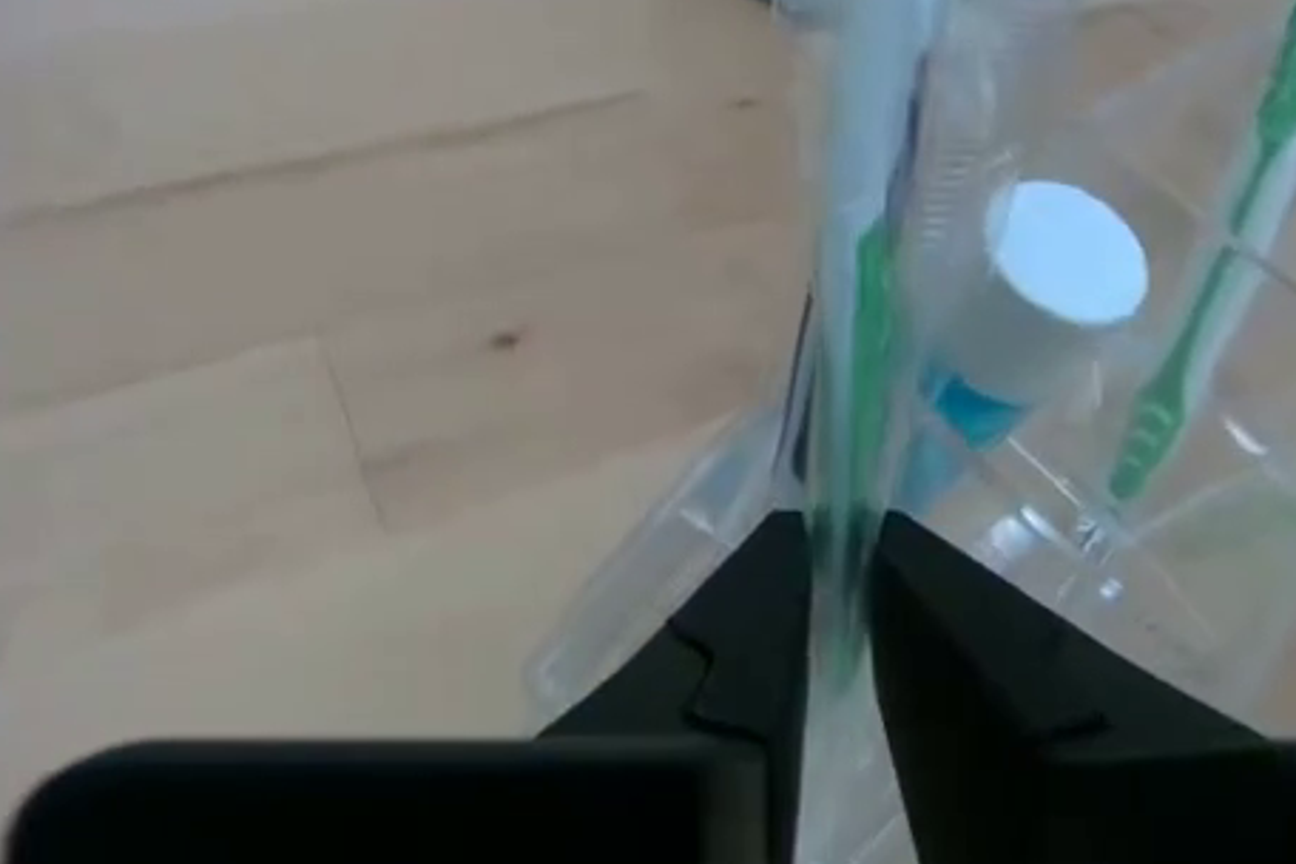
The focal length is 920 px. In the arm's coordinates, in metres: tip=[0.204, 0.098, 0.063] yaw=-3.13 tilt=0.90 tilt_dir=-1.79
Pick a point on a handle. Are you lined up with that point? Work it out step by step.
Handle: at (842, 530)
Where the gripper would land if lowered vertically: (687, 678)
Error right in the picture ≈ -0.002 m
Error up in the picture ≈ -0.002 m
Picture right, in the arm's axes = (cos(yaw), sin(yaw)) = (cos(-3.13), sin(-3.13)) = (-1.000, -0.012)
Picture up, in the arm's axes = (-sin(yaw), cos(yaw)) = (0.012, -1.000)
Move = error right × picture right + error up × picture up = -0.002 × (-1.000, -0.012) + (-0.002) × (0.012, -1.000) = (0.002, 0.002) m
New position = tip + move = (0.204, 0.098) + (0.002, 0.002) = (0.206, 0.100) m
Distance to move = √(0.002² + 0.002²) = 0.003 m
Lined up (within 0.02 m)? 0.003 < 0.02, so yes
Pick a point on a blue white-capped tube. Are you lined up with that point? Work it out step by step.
Blue white-capped tube: at (1050, 288)
Where the gripper would land if lowered vertically: (687, 678)
Error right in the picture ≈ 0.022 m
Error up in the picture ≈ 0.027 m
Picture right, in the arm's axes = (cos(yaw), sin(yaw)) = (cos(-3.13), sin(-3.13)) = (-1.000, -0.012)
Picture up, in the arm's axes = (-sin(yaw), cos(yaw)) = (0.012, -1.000)
Move = error right × picture right + error up × picture up = 0.022 × (-1.000, -0.012) + 0.027 × (0.012, -1.000) = (-0.022, -0.027) m
New position = tip + move = (0.204, 0.098) + (-0.022, -0.027) = (0.182, 0.071) m
Distance to move = √((-0.022)² + (-0.027)²) = 0.035 m
Lined up (within 0.02 m)? 0.035 ≥ 0.02, so no
